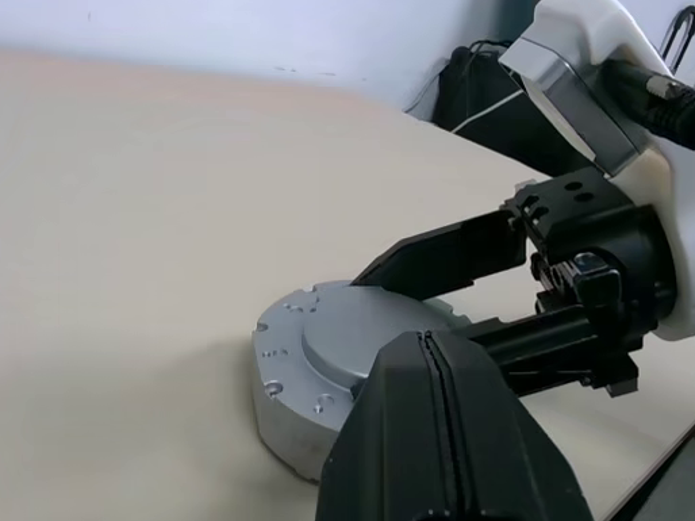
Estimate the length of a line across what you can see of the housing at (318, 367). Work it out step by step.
Actual size: about 7.2 cm
Opposite edges: (258, 430), (390, 292)
Size in the image = sqrt((390 - 258)^2 + (430 - 292)^2) = 191 px
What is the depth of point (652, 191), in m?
0.16
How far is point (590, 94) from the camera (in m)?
0.14
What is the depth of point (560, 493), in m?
0.06
